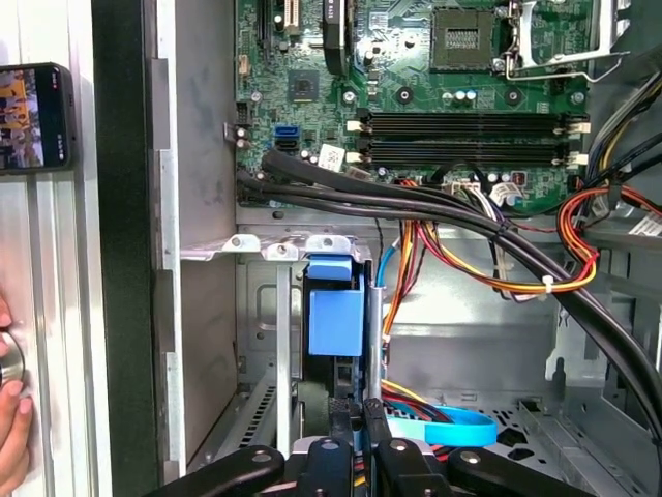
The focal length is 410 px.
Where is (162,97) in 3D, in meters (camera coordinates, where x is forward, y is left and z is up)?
(0.148, 0.061, 0.056)

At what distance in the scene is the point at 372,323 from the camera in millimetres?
174

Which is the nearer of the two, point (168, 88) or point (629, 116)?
point (168, 88)

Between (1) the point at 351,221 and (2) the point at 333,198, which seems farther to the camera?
(1) the point at 351,221

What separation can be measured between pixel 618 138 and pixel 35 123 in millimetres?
424

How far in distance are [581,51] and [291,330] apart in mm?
276

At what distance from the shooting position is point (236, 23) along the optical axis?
0.291 m

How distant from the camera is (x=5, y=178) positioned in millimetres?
331

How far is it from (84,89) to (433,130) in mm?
269

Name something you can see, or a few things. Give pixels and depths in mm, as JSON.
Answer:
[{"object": "disk", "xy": [336, 322], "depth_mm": 163}]

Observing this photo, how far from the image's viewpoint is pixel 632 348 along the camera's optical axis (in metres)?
0.194

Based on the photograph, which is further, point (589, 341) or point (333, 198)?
point (589, 341)

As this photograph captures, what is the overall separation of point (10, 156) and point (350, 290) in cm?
31.2

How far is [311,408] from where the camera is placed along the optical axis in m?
0.171

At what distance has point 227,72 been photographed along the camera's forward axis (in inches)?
11.08

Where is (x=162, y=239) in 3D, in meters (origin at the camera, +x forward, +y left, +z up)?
(0.153, 0.063, 0.005)

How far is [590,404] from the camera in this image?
273 mm

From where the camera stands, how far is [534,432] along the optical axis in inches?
11.00
